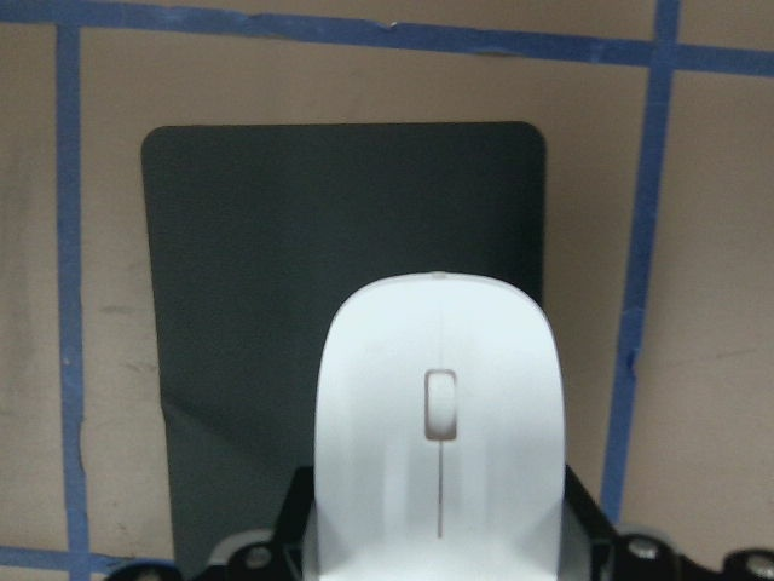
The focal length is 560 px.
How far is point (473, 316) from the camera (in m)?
0.129
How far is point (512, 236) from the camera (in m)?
0.231
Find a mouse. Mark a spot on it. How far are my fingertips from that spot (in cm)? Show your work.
Where the fingertips would meet: pixel (430, 493), depth ~ 16.0 cm
Mouse: pixel (439, 420), depth ~ 12.8 cm
Forward = object depth - fingertip depth = 12.8 - 16.0 = -3.2 cm
Right of the fingertips ~ 0.0 cm
Down from the fingertips ~ -2.8 cm
Straight-line distance = sqrt(forward**2 + right**2 + down**2) = sqrt((-3.2)**2 + 0.0**2 + (-2.8)**2) = 4.3 cm
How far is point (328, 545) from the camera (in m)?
0.130
